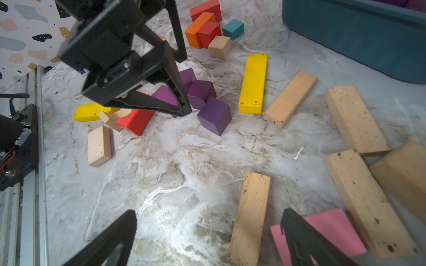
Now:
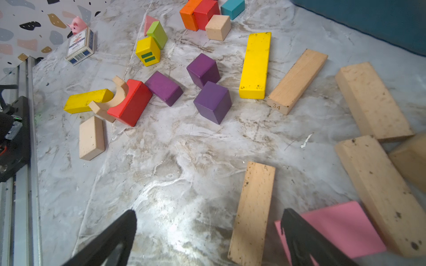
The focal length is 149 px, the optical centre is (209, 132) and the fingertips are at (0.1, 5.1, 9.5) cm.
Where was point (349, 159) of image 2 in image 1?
[335, 170]
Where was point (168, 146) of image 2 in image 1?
[172, 155]
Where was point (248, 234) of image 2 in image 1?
[245, 237]
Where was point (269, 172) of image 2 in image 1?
[265, 181]
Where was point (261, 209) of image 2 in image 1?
[258, 215]
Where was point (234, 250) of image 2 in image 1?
[232, 252]
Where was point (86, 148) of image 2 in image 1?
[94, 155]
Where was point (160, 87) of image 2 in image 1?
[165, 100]
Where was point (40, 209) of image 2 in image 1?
[47, 213]
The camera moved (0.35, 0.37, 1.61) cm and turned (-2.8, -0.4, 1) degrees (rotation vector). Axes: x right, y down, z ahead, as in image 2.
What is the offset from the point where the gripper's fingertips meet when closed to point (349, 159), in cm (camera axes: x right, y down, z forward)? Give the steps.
In image 1: (335, 170)
Lens distortion: small
With the camera's turn undone = (335, 170) rotated by (2.8, 0.4, -1) degrees = (336, 160)
Disparity in x = 336 - 349 = -13 px
Pixels from centre = 336 - 209 = 127 px
Depth = (focal length * move right - pixels from centre * move ahead) / disparity = (149 * 0.35 - 127 * 1.61) / (-13) = (52.15 - 204.47) / (-13) = -152.32 / (-13) = 11.7 cm
Right of the camera = (x - centre x) * depth / focal length = (349 - 209) * 11.7 / 149 = 11.0 cm
Down from the camera = (y - centre y) * depth / focal length = (159 - 132) * 11.7 / 149 = 2.1 cm
Offset = (right, down, depth) - fingertips = (11.0, 2.1, 11.7) - (0.1, 5.1, 9.5) = (10.9, -3.0, 2.2) cm
Between the fingers? no
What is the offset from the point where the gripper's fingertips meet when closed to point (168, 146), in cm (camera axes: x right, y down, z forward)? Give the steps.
In image 1: (172, 155)
Lens distortion: small
With the camera's turn undone = (172, 155) rotated by (2.8, 0.4, -1) degrees = (174, 148)
Disparity in x = 174 - 168 = 6 px, too small to triangulate
Estimated depth ~ 18.9 cm
Right of the camera = (x - centre x) * depth / focal length = (168 - 209) * 18.9 / 149 = -5.2 cm
Down from the camera = (y - centre y) * depth / focal length = (146 - 132) * 18.9 / 149 = 1.8 cm
Offset = (right, down, depth) - fingertips = (-5.2, 1.8, 18.9) - (0.1, 5.1, 9.5) = (-5.3, -3.3, 9.4) cm
Between the fingers? no
